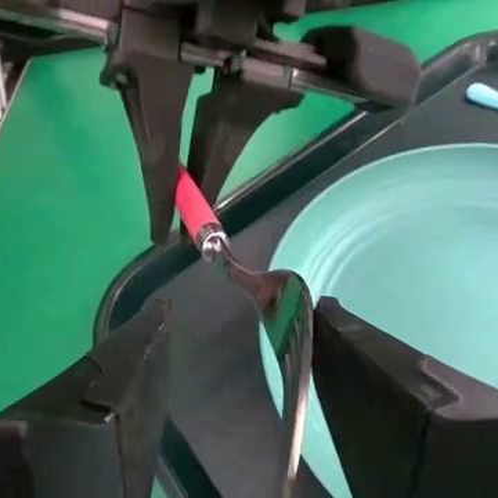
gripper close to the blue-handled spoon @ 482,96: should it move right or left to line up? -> Right.
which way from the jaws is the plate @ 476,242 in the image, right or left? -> Right.
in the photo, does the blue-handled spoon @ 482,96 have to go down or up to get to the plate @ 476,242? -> Down.
